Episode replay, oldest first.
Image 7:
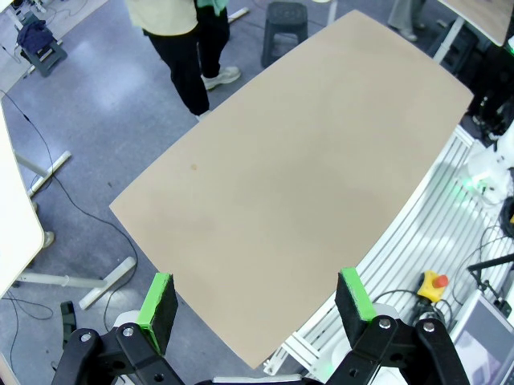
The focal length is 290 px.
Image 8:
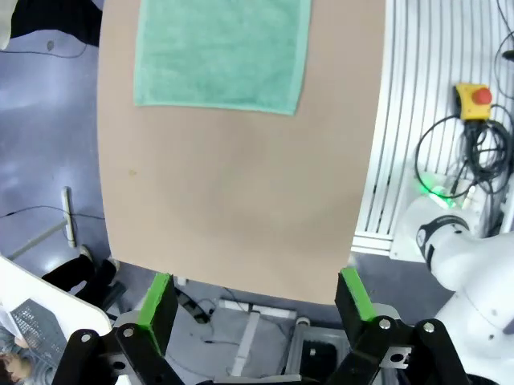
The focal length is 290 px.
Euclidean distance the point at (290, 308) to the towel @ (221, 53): 1.65 m.
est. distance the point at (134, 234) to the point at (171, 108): 0.33 m.
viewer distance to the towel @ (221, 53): 0.50 m.
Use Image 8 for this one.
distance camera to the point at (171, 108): 0.55 m.
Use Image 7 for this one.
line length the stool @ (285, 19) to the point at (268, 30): 0.13 m.
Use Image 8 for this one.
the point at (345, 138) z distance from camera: 0.51 m.
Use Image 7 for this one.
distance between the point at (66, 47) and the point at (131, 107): 1.39 m.
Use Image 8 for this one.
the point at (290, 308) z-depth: 1.79 m.
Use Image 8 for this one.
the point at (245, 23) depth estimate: 0.47 m.
